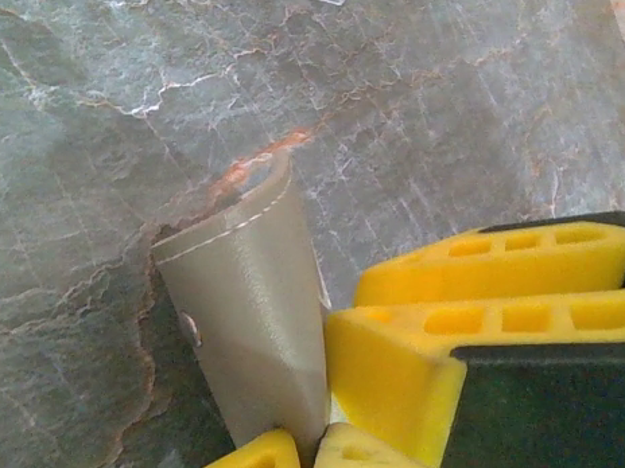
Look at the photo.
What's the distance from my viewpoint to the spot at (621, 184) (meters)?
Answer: 0.435 m.
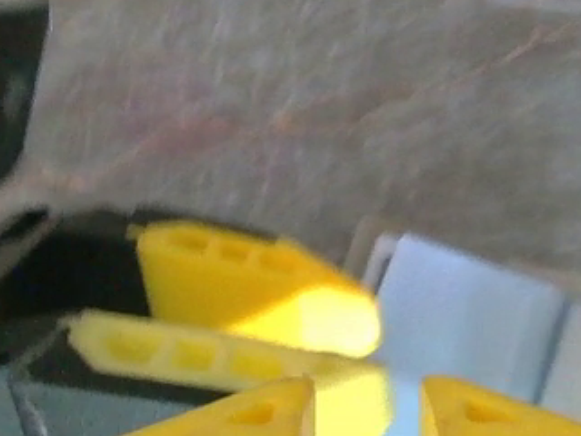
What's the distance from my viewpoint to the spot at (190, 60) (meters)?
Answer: 0.383 m.
